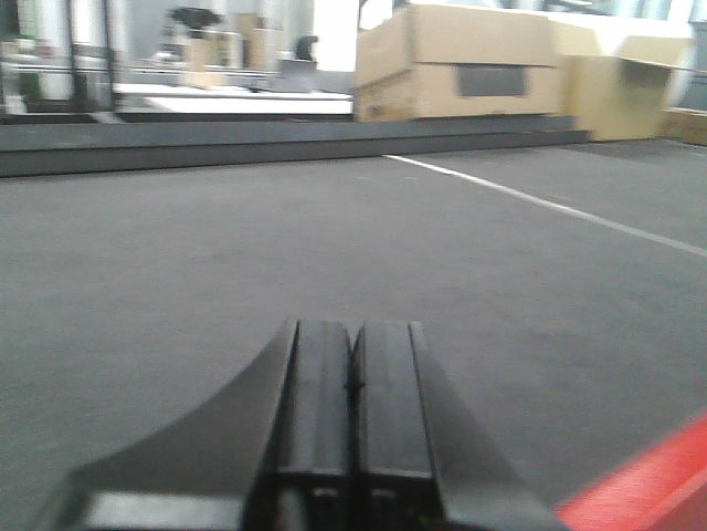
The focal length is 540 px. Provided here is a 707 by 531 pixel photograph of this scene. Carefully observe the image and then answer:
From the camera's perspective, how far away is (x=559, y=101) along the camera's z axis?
1.488m

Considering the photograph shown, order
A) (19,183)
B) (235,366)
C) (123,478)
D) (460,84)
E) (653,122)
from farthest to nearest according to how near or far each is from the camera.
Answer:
(653,122)
(460,84)
(19,183)
(235,366)
(123,478)

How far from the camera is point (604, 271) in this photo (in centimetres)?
61.8

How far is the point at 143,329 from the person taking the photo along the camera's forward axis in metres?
0.440

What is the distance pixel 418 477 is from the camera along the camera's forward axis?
74 millimetres

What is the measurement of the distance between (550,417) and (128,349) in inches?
11.97

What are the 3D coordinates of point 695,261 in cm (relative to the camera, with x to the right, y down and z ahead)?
(42.7, 3.0, 66.2)

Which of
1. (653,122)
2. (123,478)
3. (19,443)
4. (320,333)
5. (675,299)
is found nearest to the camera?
(123,478)

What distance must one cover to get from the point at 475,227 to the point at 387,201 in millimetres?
162

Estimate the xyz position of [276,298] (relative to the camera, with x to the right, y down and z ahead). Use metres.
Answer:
(-0.062, 0.057, 0.508)

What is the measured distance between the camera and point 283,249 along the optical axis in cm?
63.5

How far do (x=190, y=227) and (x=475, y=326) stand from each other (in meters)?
0.392

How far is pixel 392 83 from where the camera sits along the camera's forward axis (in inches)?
50.38

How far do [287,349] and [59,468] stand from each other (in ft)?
0.816

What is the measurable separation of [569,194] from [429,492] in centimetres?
98.7

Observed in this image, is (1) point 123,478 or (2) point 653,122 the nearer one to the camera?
(1) point 123,478

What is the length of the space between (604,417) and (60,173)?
2.904 feet

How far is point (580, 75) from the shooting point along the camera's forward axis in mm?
1559

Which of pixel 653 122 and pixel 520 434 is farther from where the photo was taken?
pixel 653 122

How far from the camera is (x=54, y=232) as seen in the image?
650mm

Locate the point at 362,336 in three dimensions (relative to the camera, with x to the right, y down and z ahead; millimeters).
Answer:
(4, 22, 118)

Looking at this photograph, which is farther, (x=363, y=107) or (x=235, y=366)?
(x=363, y=107)

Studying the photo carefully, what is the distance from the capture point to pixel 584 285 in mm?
575
